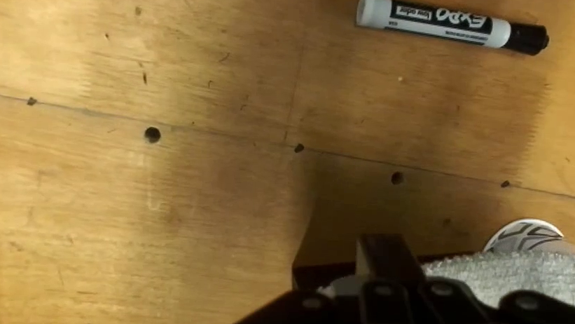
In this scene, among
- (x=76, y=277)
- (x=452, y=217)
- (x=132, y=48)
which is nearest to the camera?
(x=132, y=48)

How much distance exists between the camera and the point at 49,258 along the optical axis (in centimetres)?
31.8

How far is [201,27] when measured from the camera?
304 mm

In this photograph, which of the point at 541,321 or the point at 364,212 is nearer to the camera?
the point at 541,321

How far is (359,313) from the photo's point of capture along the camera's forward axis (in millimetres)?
116

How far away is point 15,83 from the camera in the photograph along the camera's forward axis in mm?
296

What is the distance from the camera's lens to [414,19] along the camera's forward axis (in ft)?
0.993

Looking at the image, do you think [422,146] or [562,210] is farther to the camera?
[562,210]

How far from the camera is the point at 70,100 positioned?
302 millimetres

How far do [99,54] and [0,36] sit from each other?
0.052 m

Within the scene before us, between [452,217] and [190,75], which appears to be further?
[452,217]

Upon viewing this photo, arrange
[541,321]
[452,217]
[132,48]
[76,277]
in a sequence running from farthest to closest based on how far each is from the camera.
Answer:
[452,217] > [76,277] > [132,48] > [541,321]

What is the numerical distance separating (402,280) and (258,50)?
8.18 inches

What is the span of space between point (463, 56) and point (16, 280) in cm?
31.4

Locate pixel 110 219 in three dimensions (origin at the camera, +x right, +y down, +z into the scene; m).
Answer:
(-0.110, 0.036, 0.319)

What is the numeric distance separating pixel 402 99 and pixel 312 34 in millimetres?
71

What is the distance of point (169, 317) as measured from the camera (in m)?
0.337

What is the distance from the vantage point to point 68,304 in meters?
0.326

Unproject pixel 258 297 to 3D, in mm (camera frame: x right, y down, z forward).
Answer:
(-20, 92, 344)

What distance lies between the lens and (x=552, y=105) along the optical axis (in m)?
0.345

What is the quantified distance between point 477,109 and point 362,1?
10.6cm

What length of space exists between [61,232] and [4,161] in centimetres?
5.3

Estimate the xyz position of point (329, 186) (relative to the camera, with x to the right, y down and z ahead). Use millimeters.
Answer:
(27, 16, 335)
